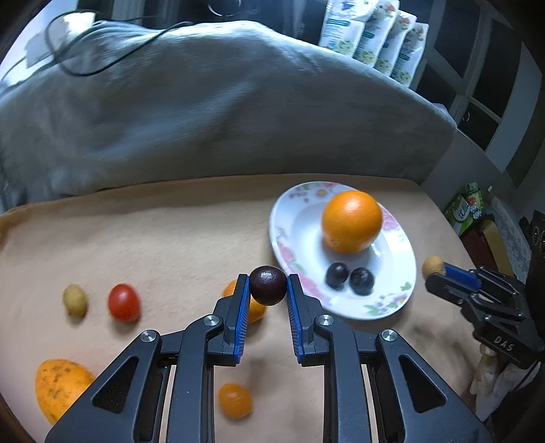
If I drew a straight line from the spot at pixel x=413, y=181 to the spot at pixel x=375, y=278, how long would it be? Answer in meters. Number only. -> 0.31
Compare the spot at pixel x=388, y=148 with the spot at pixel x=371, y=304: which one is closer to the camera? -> spot at pixel x=371, y=304
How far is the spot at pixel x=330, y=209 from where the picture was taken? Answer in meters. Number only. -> 0.20
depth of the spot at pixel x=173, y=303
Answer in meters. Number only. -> 0.16
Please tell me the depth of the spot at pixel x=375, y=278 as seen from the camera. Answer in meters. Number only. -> 0.21
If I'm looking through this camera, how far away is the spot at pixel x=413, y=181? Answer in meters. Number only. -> 0.38
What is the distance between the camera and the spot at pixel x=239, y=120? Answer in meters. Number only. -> 0.19
